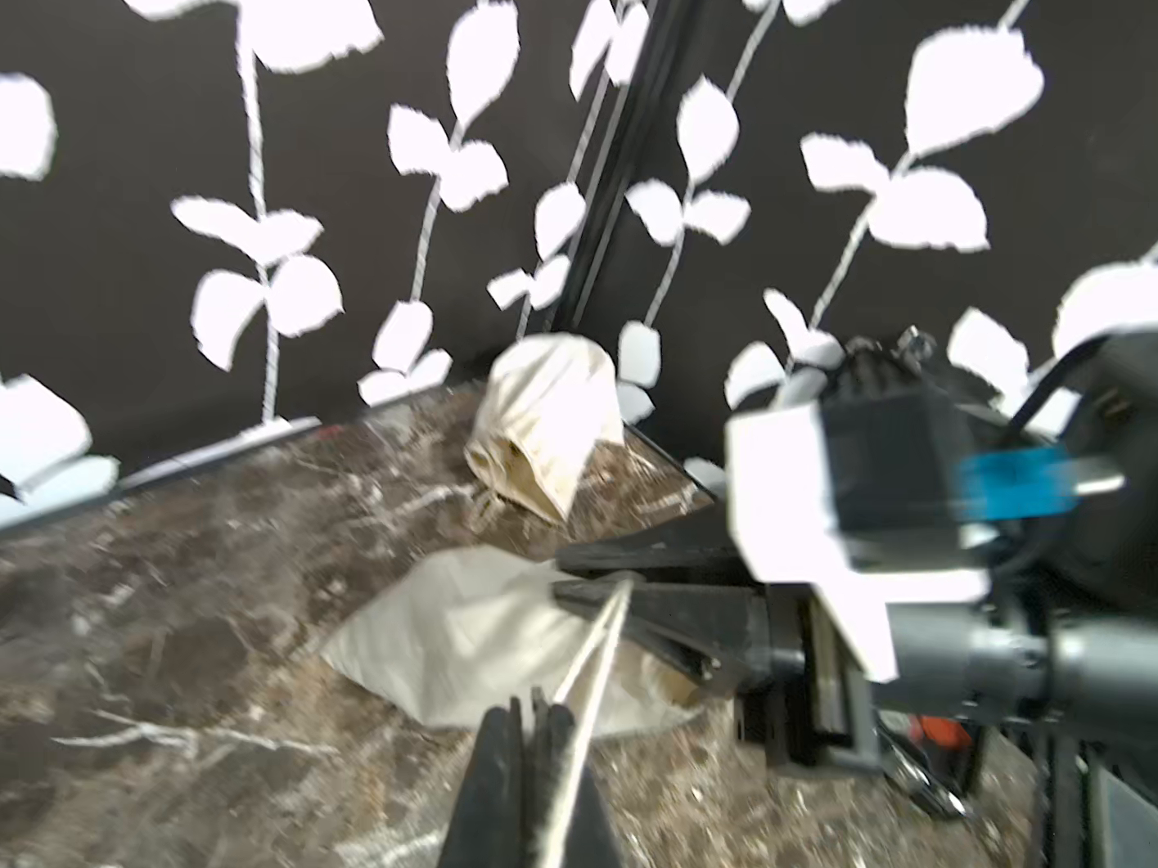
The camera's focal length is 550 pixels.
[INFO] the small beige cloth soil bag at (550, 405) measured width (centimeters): 14
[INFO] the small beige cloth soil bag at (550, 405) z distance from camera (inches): 25
